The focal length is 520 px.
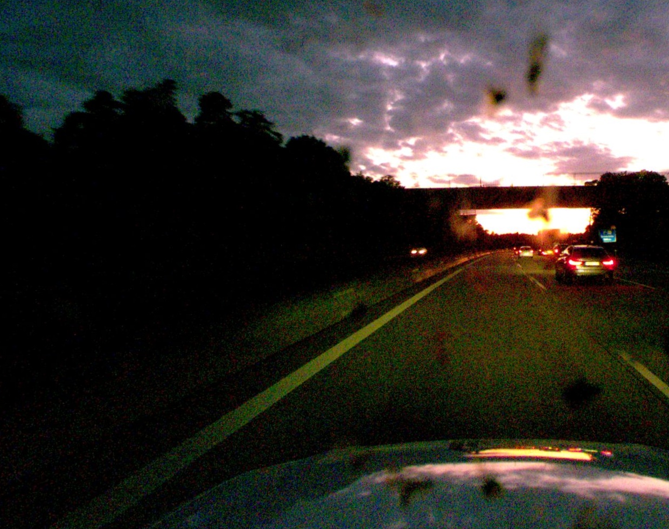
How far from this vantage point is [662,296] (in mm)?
12669

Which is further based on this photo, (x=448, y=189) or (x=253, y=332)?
(x=448, y=189)

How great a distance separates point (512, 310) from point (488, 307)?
29.7 inches

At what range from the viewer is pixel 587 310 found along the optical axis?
34.5 feet

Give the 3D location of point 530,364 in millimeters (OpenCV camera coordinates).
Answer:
(2364, 1235, 6097)

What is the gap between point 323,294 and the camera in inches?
425

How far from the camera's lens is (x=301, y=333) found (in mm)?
9091

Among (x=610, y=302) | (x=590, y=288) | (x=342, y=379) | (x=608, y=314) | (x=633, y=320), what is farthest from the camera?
(x=590, y=288)

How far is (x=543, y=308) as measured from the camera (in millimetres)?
11387

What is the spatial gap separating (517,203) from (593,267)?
27496 millimetres

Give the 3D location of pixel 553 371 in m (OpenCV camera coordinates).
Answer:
(2.48, 1.23, 5.66)

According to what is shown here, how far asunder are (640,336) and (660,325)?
1359 millimetres

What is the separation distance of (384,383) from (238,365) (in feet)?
6.67

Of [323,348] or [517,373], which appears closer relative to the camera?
[517,373]

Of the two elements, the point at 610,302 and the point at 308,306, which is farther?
the point at 610,302

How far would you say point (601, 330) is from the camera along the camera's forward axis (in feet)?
26.5

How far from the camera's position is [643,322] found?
8556 mm

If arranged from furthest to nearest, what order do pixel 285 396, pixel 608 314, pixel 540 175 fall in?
1. pixel 540 175
2. pixel 608 314
3. pixel 285 396

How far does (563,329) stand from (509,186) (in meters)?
35.4

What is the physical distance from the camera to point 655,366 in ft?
18.1

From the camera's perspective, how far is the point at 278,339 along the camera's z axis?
8.26 metres

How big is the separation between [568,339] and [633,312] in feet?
12.0

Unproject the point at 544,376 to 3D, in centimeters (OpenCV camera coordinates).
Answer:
(228, 125, 549)
